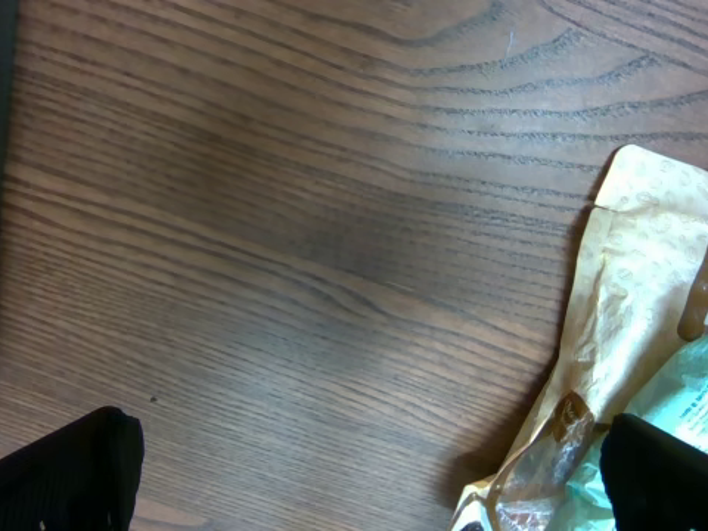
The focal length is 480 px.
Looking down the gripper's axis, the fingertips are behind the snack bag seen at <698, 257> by 4.0 in.
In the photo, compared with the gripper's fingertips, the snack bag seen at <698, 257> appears higher.
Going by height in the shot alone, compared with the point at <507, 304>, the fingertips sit lower.
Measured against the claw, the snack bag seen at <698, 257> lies right.
